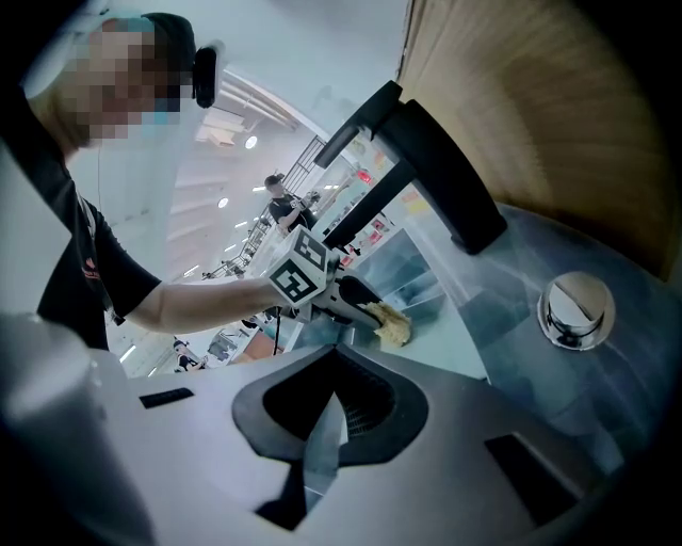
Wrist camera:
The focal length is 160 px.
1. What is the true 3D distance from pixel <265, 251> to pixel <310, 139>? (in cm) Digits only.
466.3
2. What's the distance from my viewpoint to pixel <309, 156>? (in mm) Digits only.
5340
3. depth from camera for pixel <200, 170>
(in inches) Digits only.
138.9
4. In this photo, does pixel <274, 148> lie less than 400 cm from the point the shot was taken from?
no
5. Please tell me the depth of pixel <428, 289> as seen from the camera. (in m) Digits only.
0.335
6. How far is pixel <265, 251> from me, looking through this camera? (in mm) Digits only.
6168
